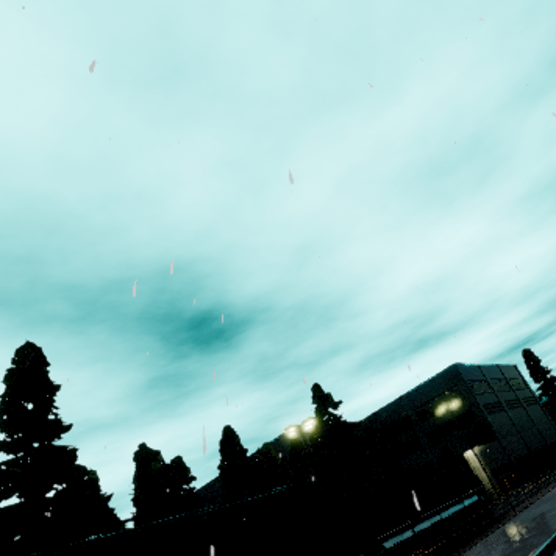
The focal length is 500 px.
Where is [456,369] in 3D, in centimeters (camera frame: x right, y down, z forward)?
(2232, 1155, 6054)

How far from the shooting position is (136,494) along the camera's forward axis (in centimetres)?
4514

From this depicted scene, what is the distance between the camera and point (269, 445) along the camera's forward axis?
180 ft

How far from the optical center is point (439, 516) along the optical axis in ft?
79.9

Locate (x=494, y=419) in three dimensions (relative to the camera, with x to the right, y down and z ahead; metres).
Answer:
(26.57, 17.49, 59.33)

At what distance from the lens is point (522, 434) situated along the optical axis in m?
62.0

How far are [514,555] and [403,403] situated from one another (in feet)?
166

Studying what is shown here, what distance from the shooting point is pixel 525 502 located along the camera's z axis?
102 feet

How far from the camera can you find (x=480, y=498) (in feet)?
90.6

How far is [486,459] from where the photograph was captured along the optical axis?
51.2 metres

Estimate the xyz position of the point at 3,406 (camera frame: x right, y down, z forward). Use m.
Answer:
(-13.19, 6.36, 24.67)

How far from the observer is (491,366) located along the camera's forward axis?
7059cm

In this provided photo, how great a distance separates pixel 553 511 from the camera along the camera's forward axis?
21.1 m

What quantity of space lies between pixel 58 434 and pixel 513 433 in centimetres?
5444
